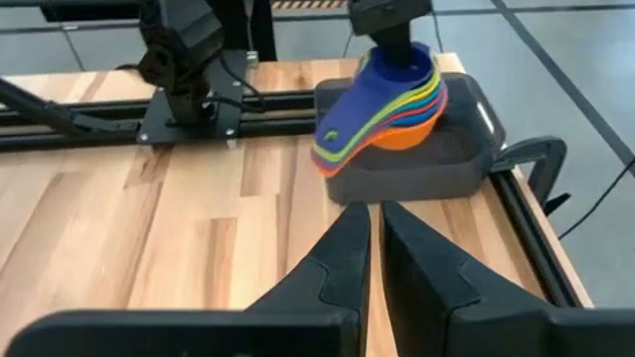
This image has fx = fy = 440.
Is 24 centimeters more than the distance from the fingertips to the basket located at [441, 167]?

No

Give me the fingertip distance to the nested measuring cups located at [383, 107]. Measure in cm. Round it. Number only.

25

